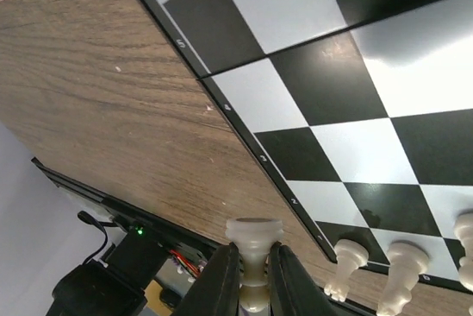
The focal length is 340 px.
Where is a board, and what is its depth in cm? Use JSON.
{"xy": [362, 60], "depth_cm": 9.8}
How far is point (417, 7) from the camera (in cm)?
8.0
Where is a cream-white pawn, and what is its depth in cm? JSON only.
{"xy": [351, 256], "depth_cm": 17.2}
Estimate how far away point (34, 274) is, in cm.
63.2
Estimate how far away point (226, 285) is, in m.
0.07
